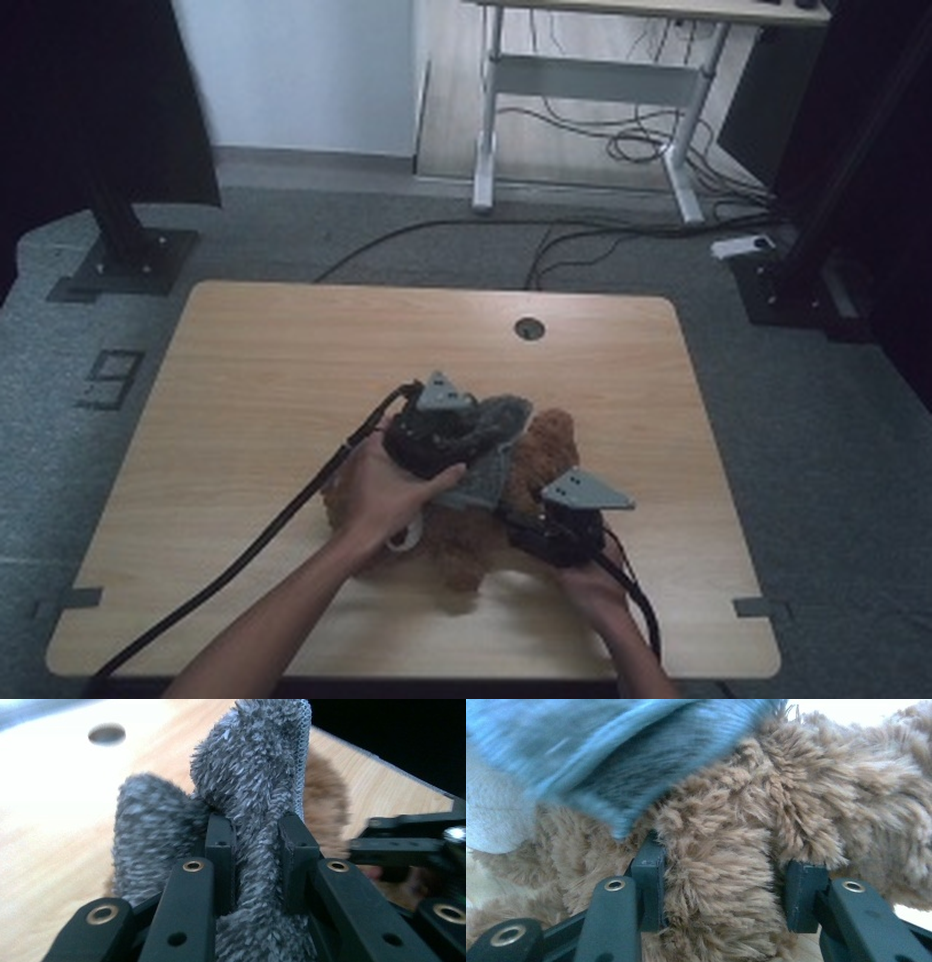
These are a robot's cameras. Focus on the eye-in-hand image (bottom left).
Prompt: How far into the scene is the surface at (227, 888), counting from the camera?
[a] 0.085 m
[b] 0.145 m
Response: [a] 0.085 m

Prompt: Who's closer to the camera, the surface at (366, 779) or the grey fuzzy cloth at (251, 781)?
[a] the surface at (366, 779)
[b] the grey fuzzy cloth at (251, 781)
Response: [b] the grey fuzzy cloth at (251, 781)

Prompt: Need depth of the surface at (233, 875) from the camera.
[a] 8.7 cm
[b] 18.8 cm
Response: [a] 8.7 cm

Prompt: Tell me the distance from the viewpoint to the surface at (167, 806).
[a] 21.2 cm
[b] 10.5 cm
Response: [b] 10.5 cm

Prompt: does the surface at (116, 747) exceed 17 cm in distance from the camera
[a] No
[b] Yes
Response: [b] Yes

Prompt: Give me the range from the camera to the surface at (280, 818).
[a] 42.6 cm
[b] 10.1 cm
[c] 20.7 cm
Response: [b] 10.1 cm

